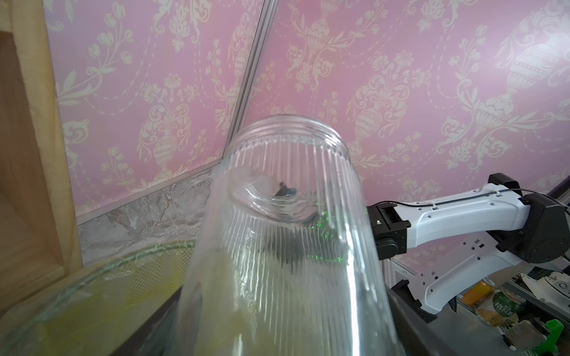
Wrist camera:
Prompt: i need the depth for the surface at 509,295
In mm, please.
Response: 665

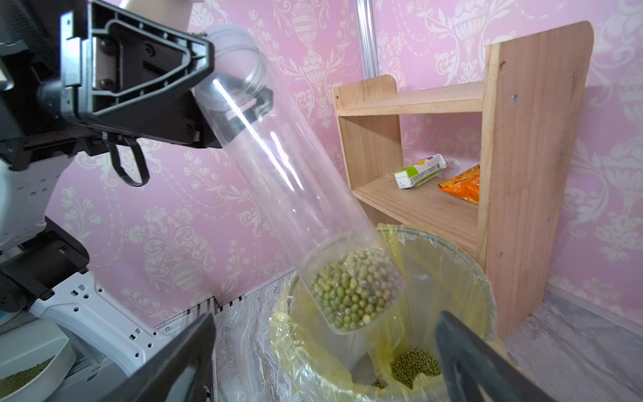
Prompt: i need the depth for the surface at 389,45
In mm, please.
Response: 701

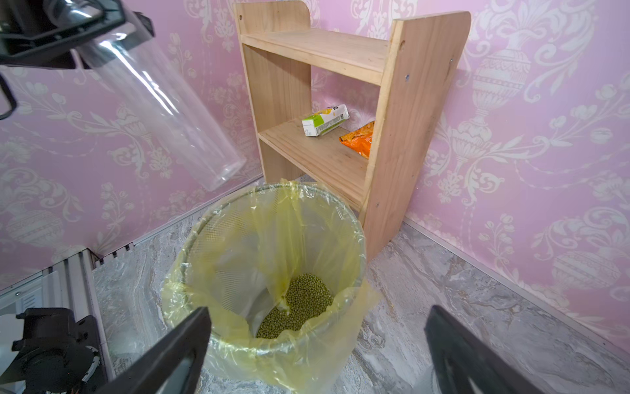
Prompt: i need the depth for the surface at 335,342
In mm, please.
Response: 229

